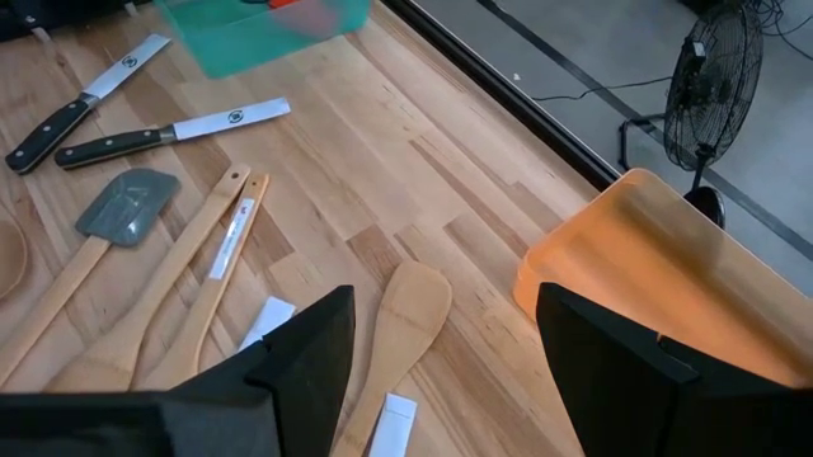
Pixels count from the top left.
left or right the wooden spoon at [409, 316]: left
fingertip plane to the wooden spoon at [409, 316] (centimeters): 23
